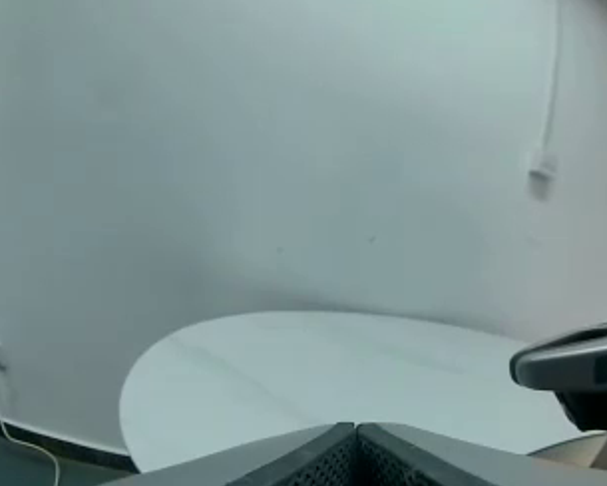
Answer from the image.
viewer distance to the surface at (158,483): 2.4 in
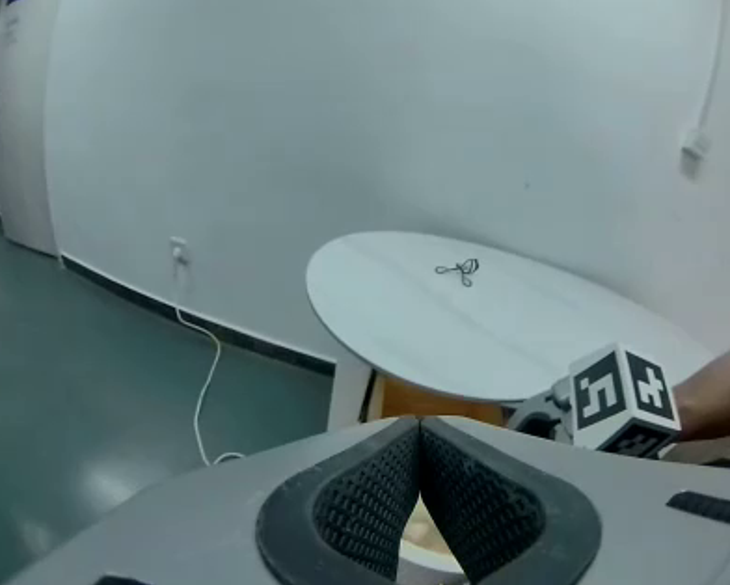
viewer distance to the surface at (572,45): 19.5 in
